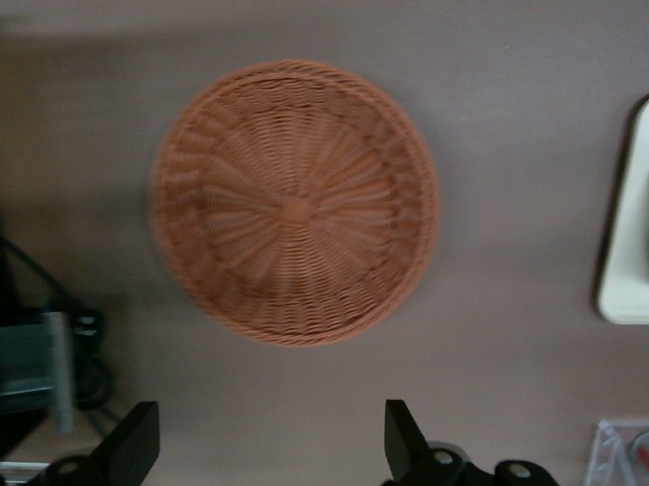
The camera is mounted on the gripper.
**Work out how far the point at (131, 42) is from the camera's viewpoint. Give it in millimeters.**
Approx. 413 mm.

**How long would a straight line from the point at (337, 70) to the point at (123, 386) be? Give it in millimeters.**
Approx. 480 mm.

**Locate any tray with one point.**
(627, 253)

